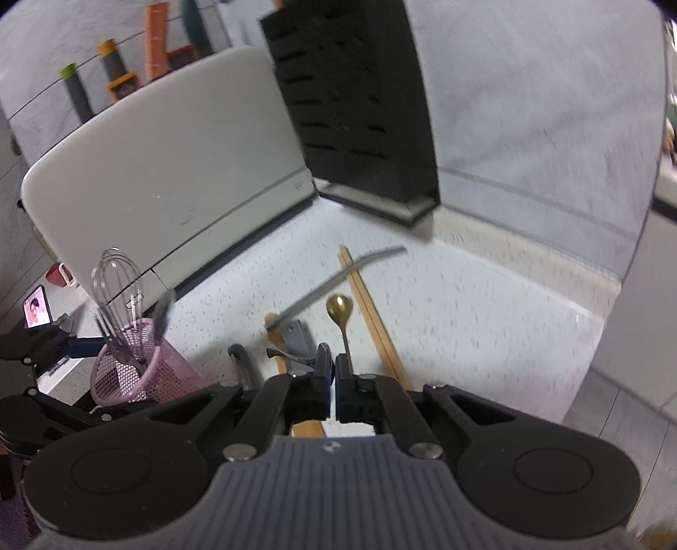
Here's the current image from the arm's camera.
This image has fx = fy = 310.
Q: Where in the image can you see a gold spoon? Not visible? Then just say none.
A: [341, 313]
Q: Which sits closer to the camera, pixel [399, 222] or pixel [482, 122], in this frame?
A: pixel [482, 122]
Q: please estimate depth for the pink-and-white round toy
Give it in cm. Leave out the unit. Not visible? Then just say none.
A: none
